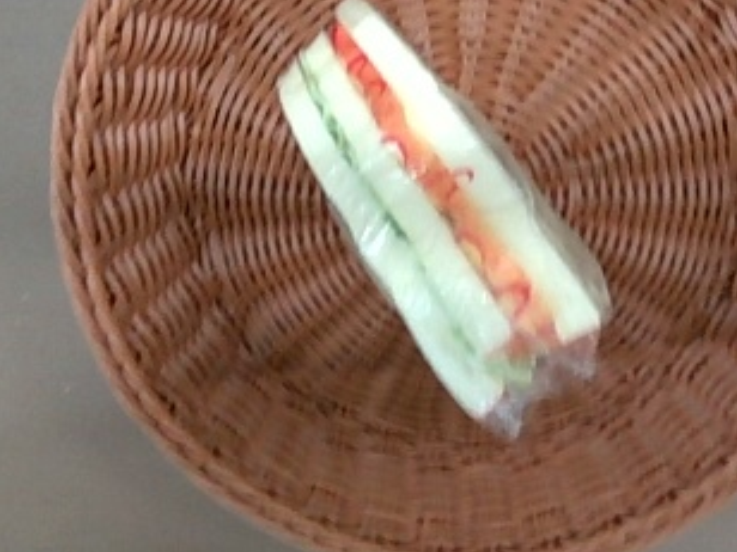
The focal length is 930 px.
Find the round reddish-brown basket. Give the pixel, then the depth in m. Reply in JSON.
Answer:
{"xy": [180, 364], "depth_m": 0.361}

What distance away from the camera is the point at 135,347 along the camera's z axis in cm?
34.8

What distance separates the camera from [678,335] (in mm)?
366

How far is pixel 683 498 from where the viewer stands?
0.341 m

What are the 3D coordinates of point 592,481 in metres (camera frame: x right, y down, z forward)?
(0.089, 0.082, 0.365)

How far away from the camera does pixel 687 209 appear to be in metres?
0.351

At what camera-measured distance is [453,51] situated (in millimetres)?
340

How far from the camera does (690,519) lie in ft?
1.124

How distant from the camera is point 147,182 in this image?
0.351 m

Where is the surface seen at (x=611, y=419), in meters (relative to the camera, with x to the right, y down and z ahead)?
(0.100, 0.059, 0.375)

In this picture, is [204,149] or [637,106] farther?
[204,149]

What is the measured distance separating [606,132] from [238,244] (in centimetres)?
14.9

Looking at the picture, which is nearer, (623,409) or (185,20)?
(185,20)

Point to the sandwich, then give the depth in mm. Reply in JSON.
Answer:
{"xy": [441, 204], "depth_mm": 276}

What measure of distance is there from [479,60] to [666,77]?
6.9 cm

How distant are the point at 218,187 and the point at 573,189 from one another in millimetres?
137

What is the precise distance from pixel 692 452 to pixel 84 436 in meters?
0.258

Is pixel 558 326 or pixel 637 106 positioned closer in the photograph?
pixel 558 326

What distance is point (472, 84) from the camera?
342 mm
